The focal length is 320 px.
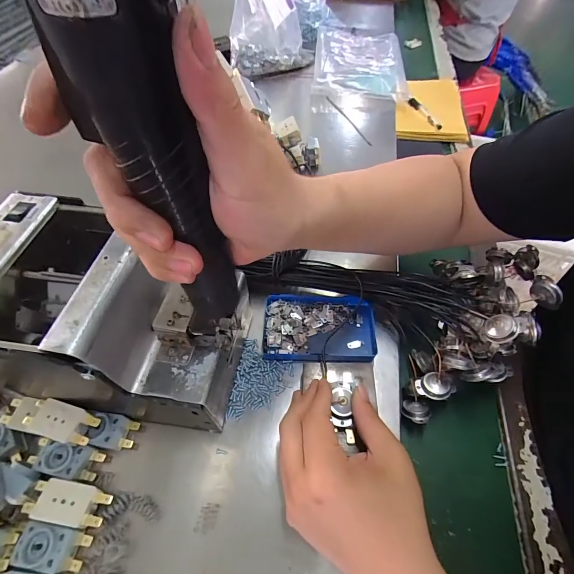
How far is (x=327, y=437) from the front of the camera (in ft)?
0.702

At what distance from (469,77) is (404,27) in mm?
500

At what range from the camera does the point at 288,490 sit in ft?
0.694

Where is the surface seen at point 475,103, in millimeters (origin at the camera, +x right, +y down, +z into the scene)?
(823, -788, 1419)

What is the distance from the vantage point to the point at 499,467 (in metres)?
0.282

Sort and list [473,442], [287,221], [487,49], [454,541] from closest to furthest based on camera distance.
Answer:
[287,221] < [454,541] < [473,442] < [487,49]

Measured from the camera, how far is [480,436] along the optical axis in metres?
0.299

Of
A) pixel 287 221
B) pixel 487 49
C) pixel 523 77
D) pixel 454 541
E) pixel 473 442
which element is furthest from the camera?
pixel 523 77

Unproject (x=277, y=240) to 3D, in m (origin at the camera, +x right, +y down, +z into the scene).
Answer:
(-0.005, -0.023, 0.173)

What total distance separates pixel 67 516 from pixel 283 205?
0.900 ft

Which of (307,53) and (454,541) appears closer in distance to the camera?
(454,541)

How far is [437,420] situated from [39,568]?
1.114 ft

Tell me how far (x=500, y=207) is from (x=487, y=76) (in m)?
1.531

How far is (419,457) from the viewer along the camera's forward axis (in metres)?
0.292

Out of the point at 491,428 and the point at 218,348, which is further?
the point at 491,428

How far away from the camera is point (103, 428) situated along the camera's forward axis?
0.273m

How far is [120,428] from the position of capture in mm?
279

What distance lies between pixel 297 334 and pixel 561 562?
11.14 inches

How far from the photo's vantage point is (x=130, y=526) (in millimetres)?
251

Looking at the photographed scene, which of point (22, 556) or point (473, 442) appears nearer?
point (22, 556)

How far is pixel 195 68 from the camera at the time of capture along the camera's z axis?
0.108 metres

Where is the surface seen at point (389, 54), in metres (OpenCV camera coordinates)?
(0.227, -0.505, 0.725)

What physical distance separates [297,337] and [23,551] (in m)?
0.263
